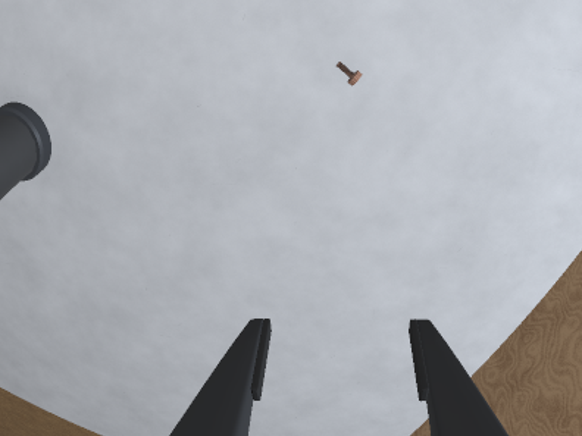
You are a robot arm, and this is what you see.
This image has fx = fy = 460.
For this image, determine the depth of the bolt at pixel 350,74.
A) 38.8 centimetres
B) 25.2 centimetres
A)
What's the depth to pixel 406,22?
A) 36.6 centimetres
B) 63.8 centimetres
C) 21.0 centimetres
A)
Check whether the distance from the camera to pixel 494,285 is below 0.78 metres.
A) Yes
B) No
A)
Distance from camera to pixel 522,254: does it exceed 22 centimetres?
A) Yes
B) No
A)
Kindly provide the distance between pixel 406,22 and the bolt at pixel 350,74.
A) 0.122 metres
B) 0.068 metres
B)
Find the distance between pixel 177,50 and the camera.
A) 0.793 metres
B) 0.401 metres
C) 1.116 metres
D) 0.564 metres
B)
